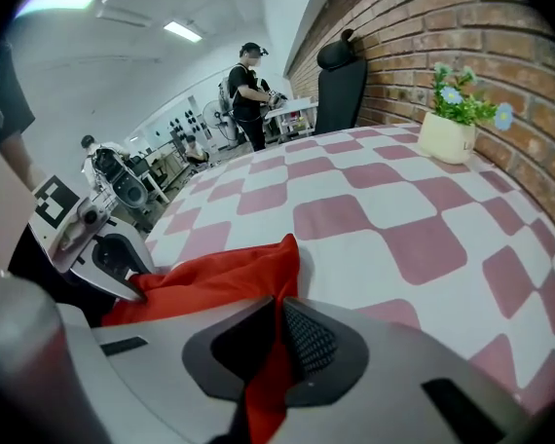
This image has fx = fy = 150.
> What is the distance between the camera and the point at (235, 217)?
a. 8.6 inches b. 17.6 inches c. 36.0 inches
a
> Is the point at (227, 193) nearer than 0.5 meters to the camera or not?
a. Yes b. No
a
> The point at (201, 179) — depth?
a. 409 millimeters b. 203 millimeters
a
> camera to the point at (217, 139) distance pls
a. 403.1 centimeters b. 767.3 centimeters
a
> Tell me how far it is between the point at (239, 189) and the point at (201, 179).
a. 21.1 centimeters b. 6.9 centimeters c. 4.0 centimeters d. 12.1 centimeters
a
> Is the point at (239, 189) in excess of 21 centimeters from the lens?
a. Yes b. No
a
